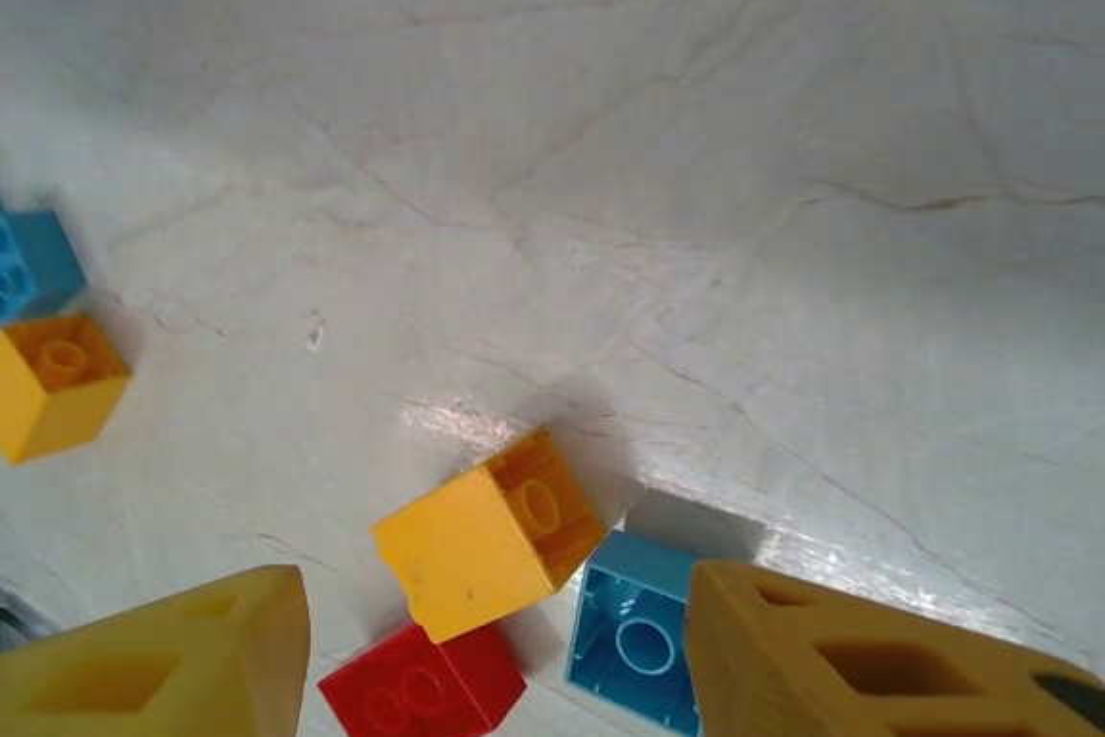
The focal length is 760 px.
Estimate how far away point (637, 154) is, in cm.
16.8
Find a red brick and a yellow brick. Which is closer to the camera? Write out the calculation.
Red brick: at (419, 695), depth ≈ 19.5 cm
Yellow brick: at (488, 534), depth ≈ 16.5 cm
Comparison: 16.5 < 19.5
Answer: yellow brick
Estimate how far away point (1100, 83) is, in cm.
12.8
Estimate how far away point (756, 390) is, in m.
0.163
